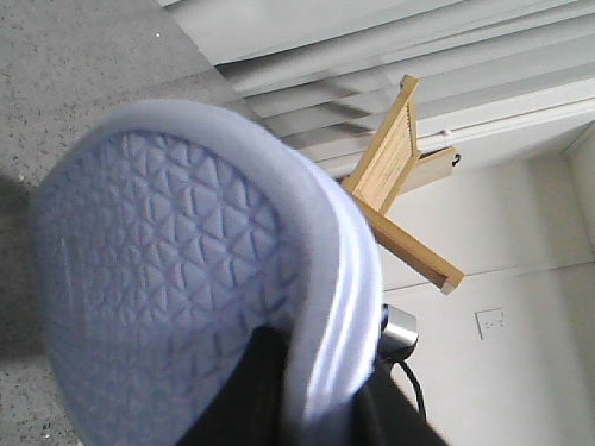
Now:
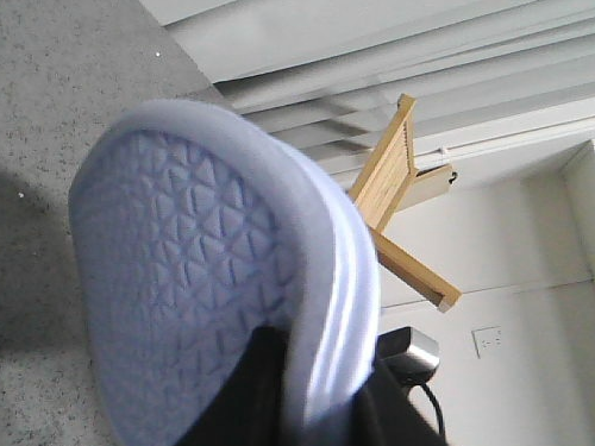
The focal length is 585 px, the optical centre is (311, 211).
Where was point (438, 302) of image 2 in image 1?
[441, 284]
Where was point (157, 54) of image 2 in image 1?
[157, 35]
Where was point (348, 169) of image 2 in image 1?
[350, 152]
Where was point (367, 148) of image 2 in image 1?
[369, 130]
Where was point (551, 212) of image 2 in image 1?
[555, 194]
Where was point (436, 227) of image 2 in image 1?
[439, 210]
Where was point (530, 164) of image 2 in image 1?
[533, 146]
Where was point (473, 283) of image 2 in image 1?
[476, 265]
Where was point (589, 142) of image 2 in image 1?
[594, 122]
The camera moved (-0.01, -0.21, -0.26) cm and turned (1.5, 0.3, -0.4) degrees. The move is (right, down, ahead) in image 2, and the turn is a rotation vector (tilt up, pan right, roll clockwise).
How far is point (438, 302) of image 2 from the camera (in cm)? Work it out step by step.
Match in image 1: (441, 284)
Lens distortion: small
Without the rotation = (441, 284) rotated by (-1.5, -0.3, 0.4) degrees = (438, 300)
Shift in y = 300 − 302 = -2 px, too small to triangulate
Estimated depth ≈ 90.1 cm
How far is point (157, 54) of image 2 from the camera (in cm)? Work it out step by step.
Match in image 1: (157, 35)
Lens distortion: small
Without the rotation = (157, 35) rotated by (-1.5, -0.3, 0.4) degrees = (156, 50)
Shift in y = 50 − 54 = -4 px, too small to triangulate
Estimated depth ≈ 62.1 cm
